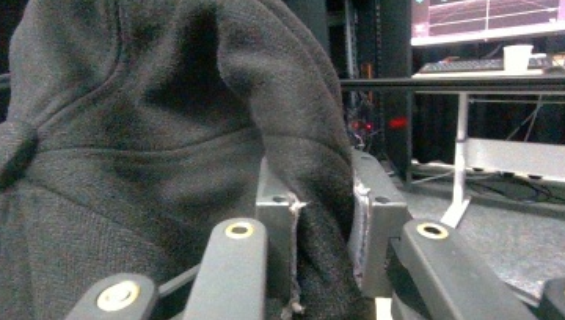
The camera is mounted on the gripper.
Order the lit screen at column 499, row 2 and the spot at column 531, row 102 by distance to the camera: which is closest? The lit screen at column 499, row 2.
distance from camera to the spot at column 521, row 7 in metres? Roughly 1.34 metres.
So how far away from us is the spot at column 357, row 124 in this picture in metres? Roughly 2.24 metres.
